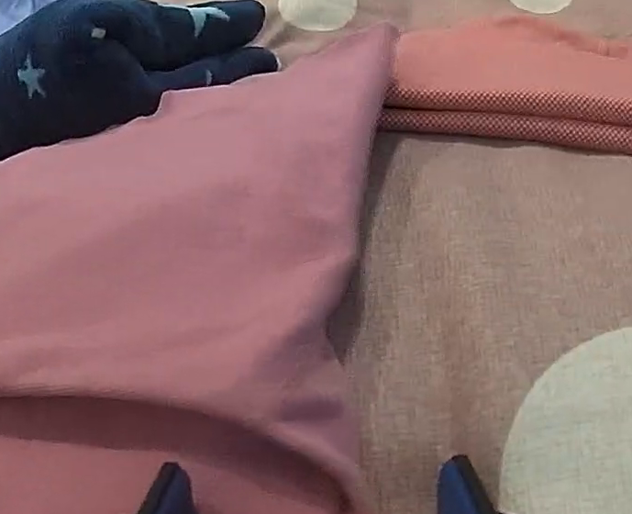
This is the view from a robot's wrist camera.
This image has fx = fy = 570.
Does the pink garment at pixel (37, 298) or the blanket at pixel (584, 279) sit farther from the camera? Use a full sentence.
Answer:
In this photo, of the pink garment at pixel (37, 298) and the blanket at pixel (584, 279), the more distant one is the pink garment.
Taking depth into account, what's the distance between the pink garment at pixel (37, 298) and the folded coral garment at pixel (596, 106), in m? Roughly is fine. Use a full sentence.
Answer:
A straight line from the pink garment at pixel (37, 298) to the folded coral garment at pixel (596, 106) would be 0.19 metres long.
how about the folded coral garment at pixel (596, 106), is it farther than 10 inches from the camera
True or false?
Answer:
false
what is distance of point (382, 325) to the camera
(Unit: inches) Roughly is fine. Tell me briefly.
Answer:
Point (382, 325) sits 5 inches from the camera.
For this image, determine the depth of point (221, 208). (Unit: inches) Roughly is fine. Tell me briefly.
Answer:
Point (221, 208) sits 6 inches from the camera.
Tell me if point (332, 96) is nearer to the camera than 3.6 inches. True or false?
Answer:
false
